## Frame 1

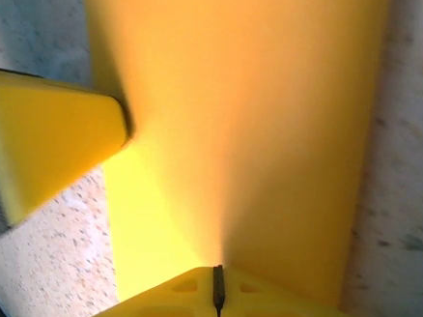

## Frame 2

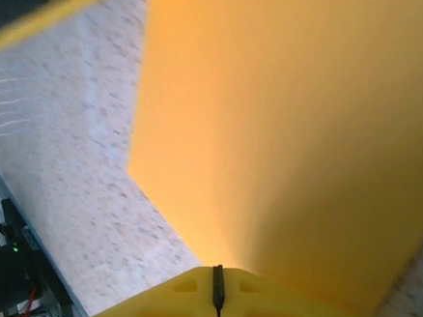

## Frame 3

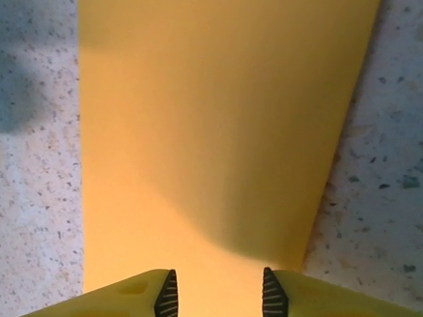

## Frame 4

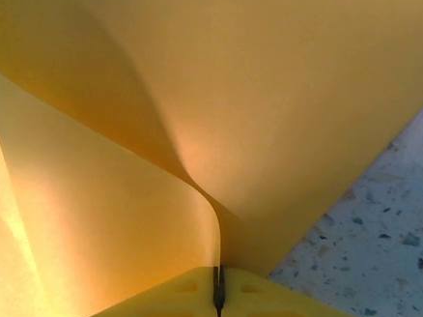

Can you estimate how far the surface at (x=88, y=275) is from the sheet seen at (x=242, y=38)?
The surface at (x=88, y=275) lies at a distance from the sheet seen at (x=242, y=38) of about 7.4 centimeters.
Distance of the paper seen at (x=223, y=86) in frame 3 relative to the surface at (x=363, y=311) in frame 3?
The straight-line distance between the surface at (x=363, y=311) in frame 3 and the paper seen at (x=223, y=86) in frame 3 is 5.9 centimeters.
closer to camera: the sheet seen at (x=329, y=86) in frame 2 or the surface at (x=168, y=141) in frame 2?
From the camera's viewpoint, the closer of the sheet seen at (x=329, y=86) in frame 2 and the surface at (x=168, y=141) in frame 2 is the sheet seen at (x=329, y=86) in frame 2.
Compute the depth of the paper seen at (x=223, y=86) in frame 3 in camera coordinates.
The range from the camera to the paper seen at (x=223, y=86) in frame 3 is 9.7 centimeters.
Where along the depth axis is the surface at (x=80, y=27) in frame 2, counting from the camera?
From where the picture was taken, the surface at (x=80, y=27) in frame 2 is about 15.9 centimeters away.
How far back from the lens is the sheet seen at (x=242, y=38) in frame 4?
The depth of the sheet seen at (x=242, y=38) in frame 4 is 7.8 centimeters.
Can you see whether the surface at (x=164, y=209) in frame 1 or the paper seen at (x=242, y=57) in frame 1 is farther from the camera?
Of the surface at (x=164, y=209) in frame 1 and the paper seen at (x=242, y=57) in frame 1, the more distant from the viewpoint is the surface at (x=164, y=209) in frame 1.
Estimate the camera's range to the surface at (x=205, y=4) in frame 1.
The estimated depth of the surface at (x=205, y=4) in frame 1 from the camera is 7.5 centimeters.
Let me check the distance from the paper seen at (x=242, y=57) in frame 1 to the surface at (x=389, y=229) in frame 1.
The surface at (x=389, y=229) in frame 1 lies at a distance from the paper seen at (x=242, y=57) in frame 1 of about 4.1 centimeters.
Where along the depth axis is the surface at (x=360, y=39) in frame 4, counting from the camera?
The surface at (x=360, y=39) in frame 4 has a depth from the camera of 7.2 centimeters.
